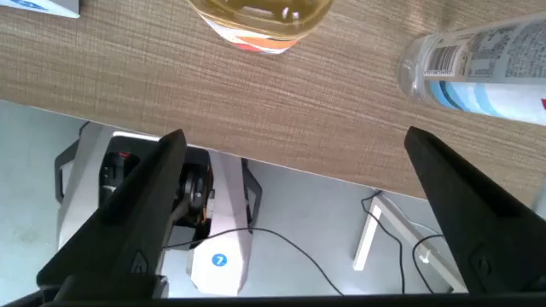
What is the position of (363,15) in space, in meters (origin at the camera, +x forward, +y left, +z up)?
(0.231, -0.076, 0.114)

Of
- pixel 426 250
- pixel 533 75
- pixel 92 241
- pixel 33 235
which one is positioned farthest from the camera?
pixel 33 235

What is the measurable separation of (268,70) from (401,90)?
0.122 meters

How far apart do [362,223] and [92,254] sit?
3.862ft

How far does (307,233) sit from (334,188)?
0.702ft

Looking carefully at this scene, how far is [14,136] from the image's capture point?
92.9 centimetres

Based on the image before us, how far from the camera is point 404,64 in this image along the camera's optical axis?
229 mm

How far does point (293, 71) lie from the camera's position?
9.43 inches

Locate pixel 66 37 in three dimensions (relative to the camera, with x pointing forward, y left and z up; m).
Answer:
(0.220, 0.165, 0.092)

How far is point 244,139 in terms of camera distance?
0.252m

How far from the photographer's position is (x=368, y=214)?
113.5 cm

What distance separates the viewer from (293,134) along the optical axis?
25.4 centimetres

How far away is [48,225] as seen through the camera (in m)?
1.010

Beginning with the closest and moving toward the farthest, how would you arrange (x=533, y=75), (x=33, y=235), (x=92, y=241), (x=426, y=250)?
(x=92, y=241)
(x=533, y=75)
(x=426, y=250)
(x=33, y=235)

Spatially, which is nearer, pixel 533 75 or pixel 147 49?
pixel 533 75

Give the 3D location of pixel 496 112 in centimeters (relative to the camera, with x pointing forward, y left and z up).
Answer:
(16.1, -13.1, 2.3)

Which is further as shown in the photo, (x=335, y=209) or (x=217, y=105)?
(x=335, y=209)

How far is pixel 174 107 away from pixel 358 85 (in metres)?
0.163

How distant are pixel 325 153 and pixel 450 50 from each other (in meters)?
0.125

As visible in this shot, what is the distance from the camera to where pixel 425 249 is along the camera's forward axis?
77.3 cm

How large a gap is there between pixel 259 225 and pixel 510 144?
3.051 ft

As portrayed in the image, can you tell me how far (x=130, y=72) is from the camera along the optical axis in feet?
0.755

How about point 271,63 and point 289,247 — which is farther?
point 289,247
